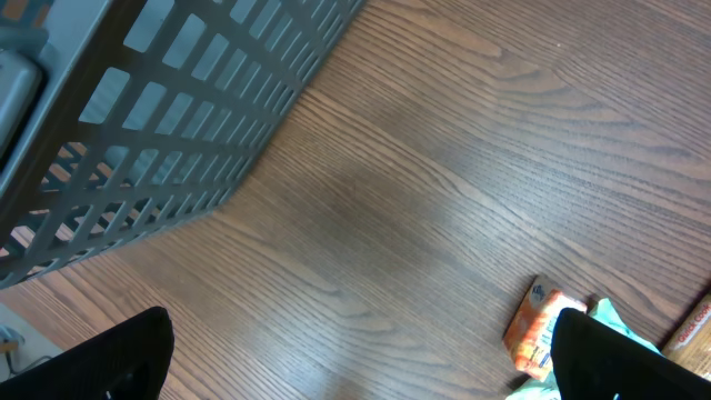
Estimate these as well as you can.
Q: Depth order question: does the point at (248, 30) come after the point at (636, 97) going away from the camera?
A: No
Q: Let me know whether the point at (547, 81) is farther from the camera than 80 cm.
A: No
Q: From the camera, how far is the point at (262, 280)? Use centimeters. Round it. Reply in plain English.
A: Estimated at 39 cm.
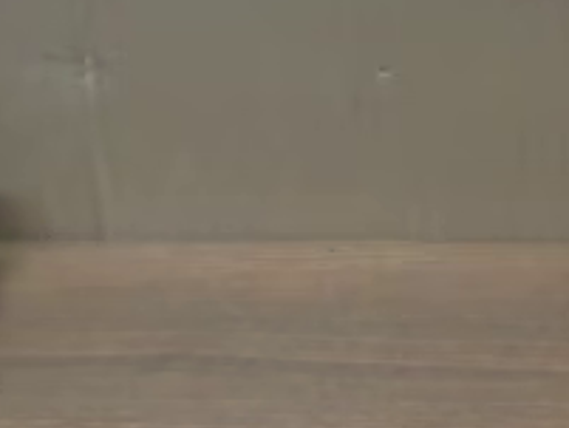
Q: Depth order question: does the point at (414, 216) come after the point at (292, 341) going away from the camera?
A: Yes
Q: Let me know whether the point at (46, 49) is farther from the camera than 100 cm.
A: No
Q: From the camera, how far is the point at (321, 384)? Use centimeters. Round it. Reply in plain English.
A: Estimated at 47 cm.
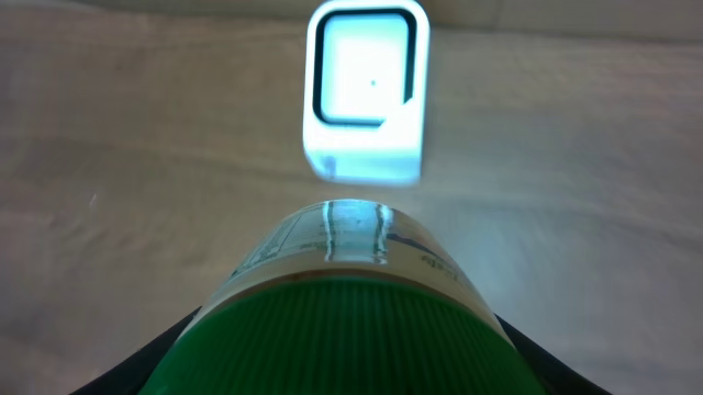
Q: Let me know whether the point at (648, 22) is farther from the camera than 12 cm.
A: Yes
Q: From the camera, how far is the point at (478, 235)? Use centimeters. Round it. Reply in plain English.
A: Estimated at 28 cm.
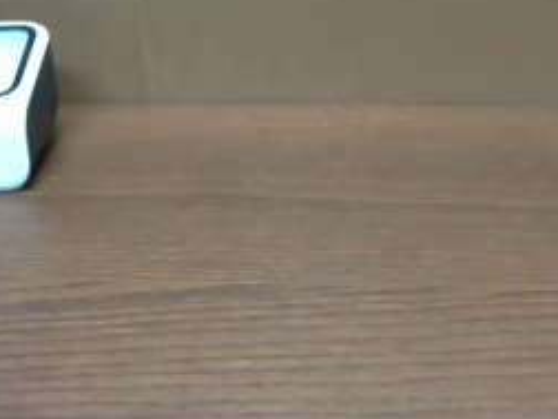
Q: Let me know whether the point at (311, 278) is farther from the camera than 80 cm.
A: No
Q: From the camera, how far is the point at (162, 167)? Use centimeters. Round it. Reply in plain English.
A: Estimated at 54 cm.
